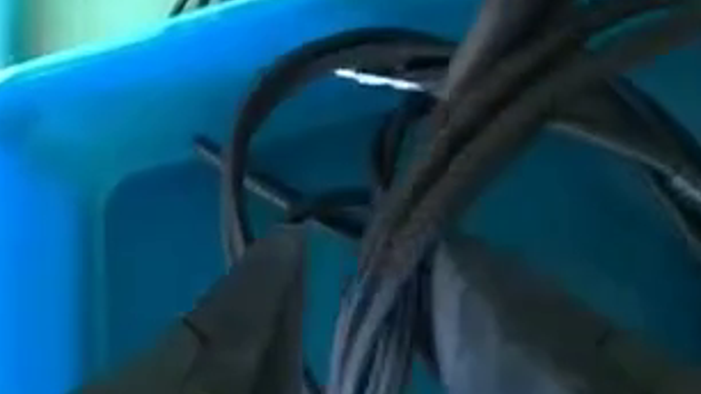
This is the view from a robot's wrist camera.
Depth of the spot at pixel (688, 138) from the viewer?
208 millimeters

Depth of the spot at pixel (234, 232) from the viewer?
208 millimeters

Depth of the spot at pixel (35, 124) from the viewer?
234 millimeters

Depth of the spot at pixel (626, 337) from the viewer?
74 millimeters

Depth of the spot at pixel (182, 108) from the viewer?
242 millimeters

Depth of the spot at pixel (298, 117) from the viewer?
248 millimeters

